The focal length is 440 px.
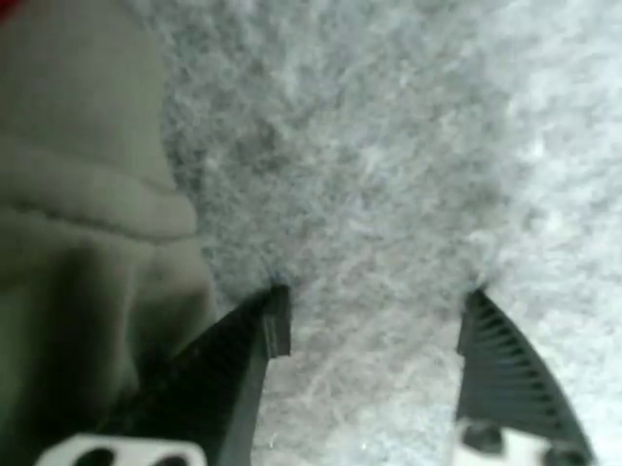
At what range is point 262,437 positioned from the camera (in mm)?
155

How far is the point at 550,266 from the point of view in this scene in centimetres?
11.3

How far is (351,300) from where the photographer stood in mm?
118

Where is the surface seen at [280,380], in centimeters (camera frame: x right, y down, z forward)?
(-0.9, 4.6, 13.6)

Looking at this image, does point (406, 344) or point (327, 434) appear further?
point (327, 434)

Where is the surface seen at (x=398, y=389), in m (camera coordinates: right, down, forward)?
(0.028, 0.050, 0.141)

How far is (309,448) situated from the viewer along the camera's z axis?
160mm

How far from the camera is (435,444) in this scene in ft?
0.528

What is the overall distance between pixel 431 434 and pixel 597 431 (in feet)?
0.200

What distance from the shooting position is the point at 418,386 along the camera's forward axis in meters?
0.140

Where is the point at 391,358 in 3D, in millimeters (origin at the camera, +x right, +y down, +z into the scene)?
(24, 37, 131)

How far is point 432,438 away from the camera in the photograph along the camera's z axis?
15.9 cm

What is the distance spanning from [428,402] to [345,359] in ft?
0.121

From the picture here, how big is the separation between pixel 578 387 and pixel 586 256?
57 mm

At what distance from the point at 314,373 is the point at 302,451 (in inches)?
1.81

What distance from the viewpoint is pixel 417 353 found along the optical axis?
130 mm

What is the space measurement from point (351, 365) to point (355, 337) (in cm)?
1.3

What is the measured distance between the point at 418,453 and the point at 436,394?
0.123 ft

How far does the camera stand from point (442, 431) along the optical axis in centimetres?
15.6
